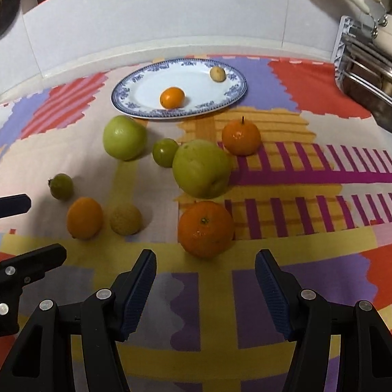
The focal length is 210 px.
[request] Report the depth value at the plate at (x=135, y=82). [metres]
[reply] 0.320 metres
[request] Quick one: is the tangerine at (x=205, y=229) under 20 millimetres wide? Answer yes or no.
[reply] no
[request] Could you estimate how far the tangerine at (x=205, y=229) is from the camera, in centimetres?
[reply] 14.0 centimetres
